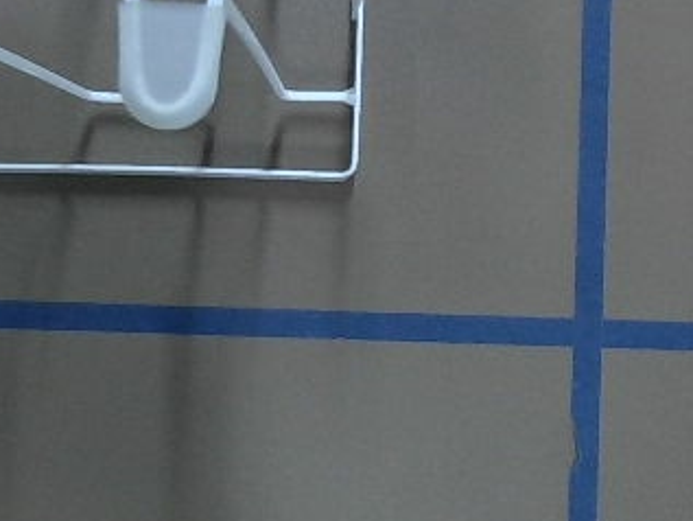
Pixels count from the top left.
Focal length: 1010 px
Can you tell how far the point at x=276, y=226 is from the camera? I need it in millimeters. The point at x=276, y=226 has a depth from the camera of 350 millimetres.
How far away from the viewer does the point at x=86, y=344 sit? I need it in millimeters. Relative to the camera, the point at x=86, y=344 sits at a depth of 347 millimetres.
Tell me if the point at x=551, y=392 is beyond 300 millimetres from the camera. Reply YES or NO. YES
Has the point at x=547, y=495 got more than 160 millimetres of space between it and the camera? Reply YES or NO. YES
What's the distance from my viewpoint to the point at x=377, y=66? I need it in millimeters. In this image, the depth of the point at x=377, y=66 is roughly 351 millimetres.
Distance of the point at x=464, y=149 from the lens? I need it in millimeters. The depth of the point at x=464, y=149 is 353 millimetres.
